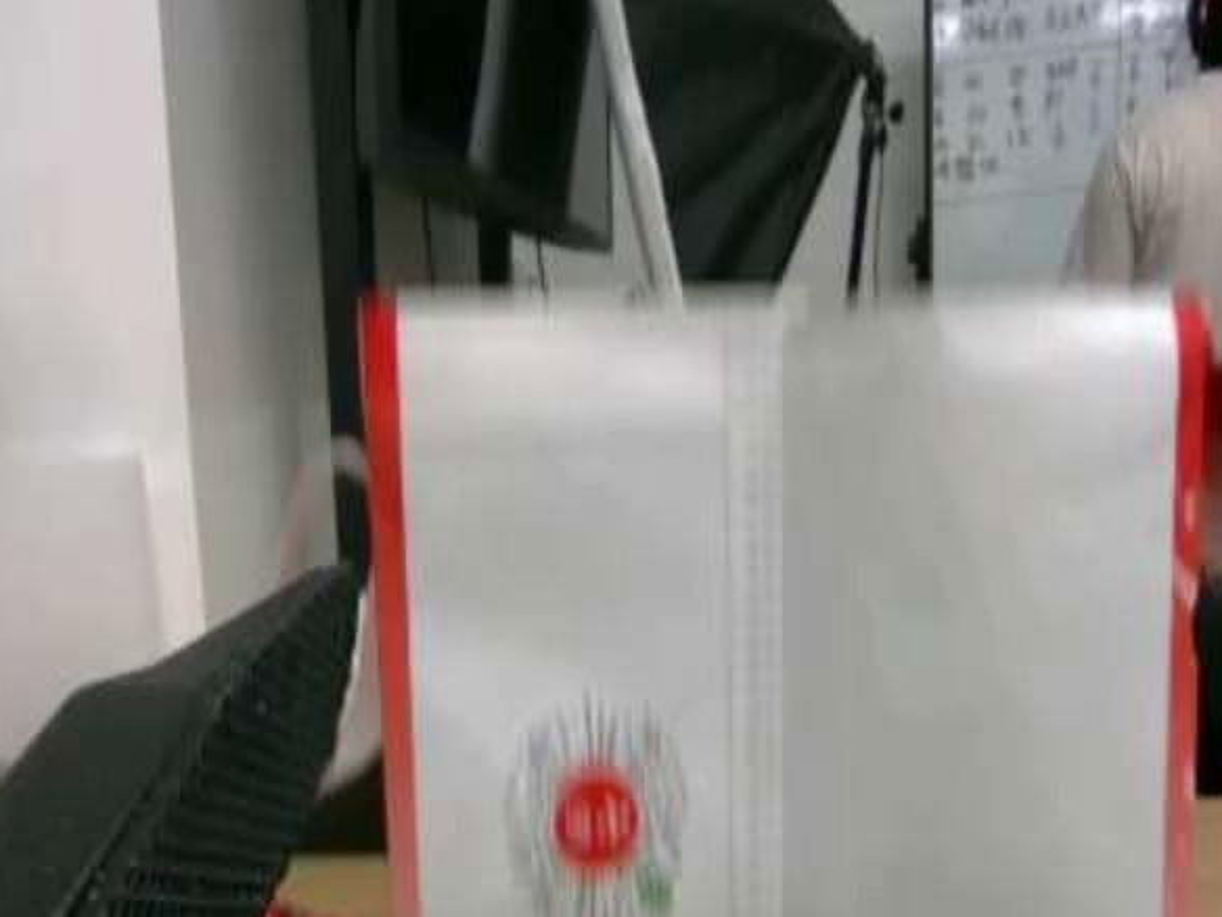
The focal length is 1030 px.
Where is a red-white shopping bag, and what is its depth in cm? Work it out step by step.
Position in the image: (783, 624)
Edges: (388, 773), (1192, 768)
Apparent size = √((1192 - 388)² + (773 - 768)²) = 804 px
True size ≈ 18.6 cm
Distance from the camera = focal length × true size / apparent size = 1030 × 18.6 / 804 = 23.8 cm
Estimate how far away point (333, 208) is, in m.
0.94
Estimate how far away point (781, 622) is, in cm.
24.1
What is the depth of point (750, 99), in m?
1.32
